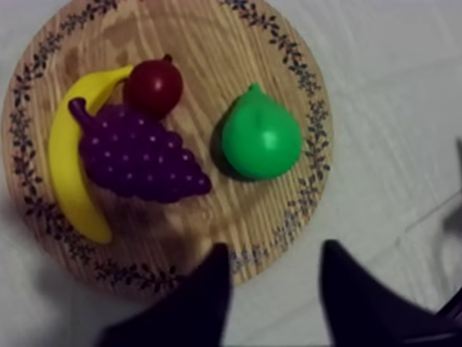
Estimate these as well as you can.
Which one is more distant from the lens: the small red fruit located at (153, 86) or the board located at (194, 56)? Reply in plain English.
Depth comparison of the small red fruit located at (153, 86) and the board located at (194, 56): the farther is the board.
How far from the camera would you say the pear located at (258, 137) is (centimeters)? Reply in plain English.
From the viewpoint of this photo, the pear located at (258, 137) is 28 cm away.
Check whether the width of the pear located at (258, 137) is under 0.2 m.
Yes
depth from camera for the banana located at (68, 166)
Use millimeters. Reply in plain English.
The banana located at (68, 166) sits 253 mm from the camera.
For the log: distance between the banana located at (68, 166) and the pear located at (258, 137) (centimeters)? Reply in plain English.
Straight-line distance, the banana located at (68, 166) to the pear located at (258, 137): 16 cm.
